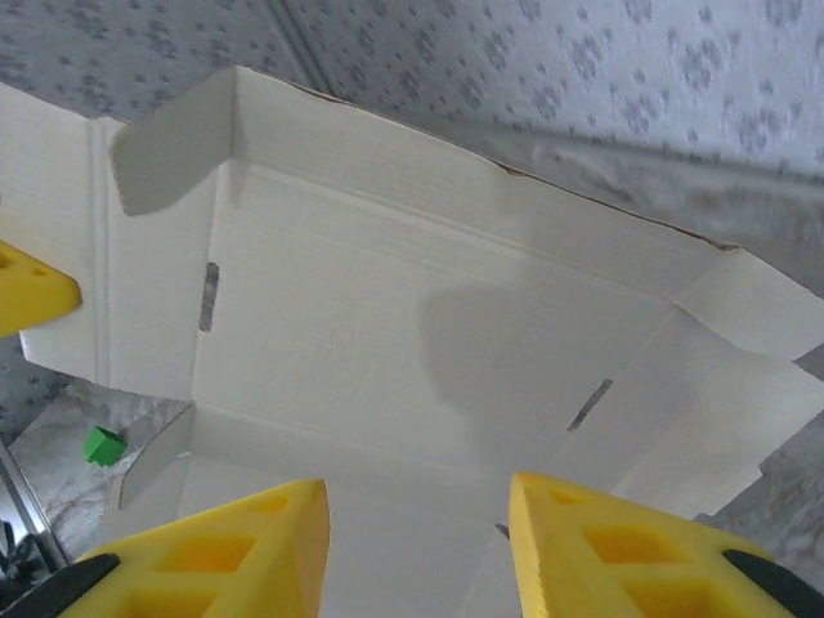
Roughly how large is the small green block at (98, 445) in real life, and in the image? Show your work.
True span ≈ 4.5 cm
Edges: (85, 440), (123, 456)
Span in pixels = √((123 - 85)² + (456 - 440)²) = 41 px
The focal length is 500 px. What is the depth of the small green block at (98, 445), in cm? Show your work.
Depth = focal length · true span / span in pixels = 500 · 4.5 / 41 = 54.9 cm
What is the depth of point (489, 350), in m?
0.226
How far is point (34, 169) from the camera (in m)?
0.186
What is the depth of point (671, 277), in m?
0.200
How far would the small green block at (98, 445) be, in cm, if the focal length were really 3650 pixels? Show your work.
Depth = focal length · true span / span in pixels = 3650 · 4.5 / 41 = 400.6 cm
